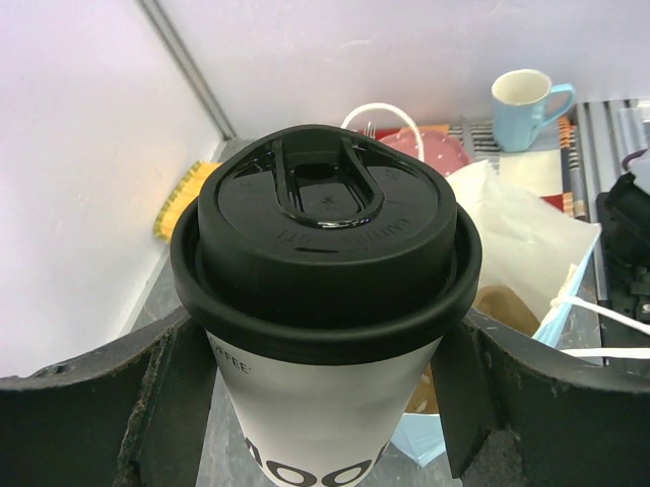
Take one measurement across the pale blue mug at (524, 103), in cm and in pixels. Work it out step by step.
Physical size ≈ 10.5 cm
Edge pixels: (499, 77), (544, 125)
Size in the image = √((544 − 499)² + (125 − 77)²) = 66 px
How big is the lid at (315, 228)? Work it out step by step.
Physical size ≈ 7.4 cm
Edge pixels: (173, 238), (456, 220)
Size in the image = √((456 − 173)² + (238 − 220)²) = 284 px
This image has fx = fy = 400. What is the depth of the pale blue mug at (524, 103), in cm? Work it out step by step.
Distance = focal length × physical size ÷ size in the image = 400 × 10.5 ÷ 66 = 63.6 cm
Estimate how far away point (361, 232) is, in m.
0.095
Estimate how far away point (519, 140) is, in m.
0.643
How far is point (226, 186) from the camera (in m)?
0.110
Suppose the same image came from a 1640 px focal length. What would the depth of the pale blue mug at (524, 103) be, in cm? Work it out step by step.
Distance = focal length × physical size ÷ size in the image = 1640 × 10.5 ÷ 66 = 260.9 cm
